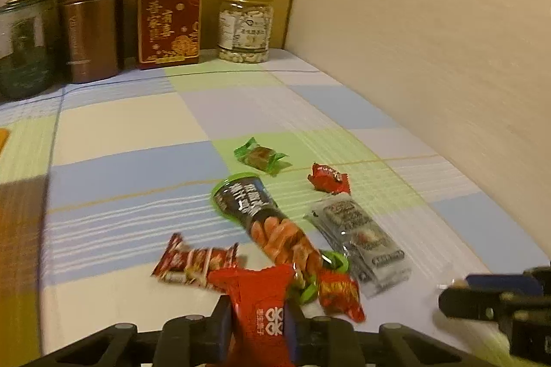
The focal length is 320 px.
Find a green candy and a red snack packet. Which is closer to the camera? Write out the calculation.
Green candy: pixel (262, 155), depth ≈ 29.4 cm
Red snack packet: pixel (257, 287), depth ≈ 15.0 cm
Depths: 15.0 < 29.4
Closer to the camera: red snack packet
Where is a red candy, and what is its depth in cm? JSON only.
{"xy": [328, 177], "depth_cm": 27.6}
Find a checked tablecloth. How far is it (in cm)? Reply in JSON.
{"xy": [130, 181], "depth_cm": 26.7}
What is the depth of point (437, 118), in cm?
38.0
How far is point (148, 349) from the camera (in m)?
0.09
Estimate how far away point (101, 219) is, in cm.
23.0
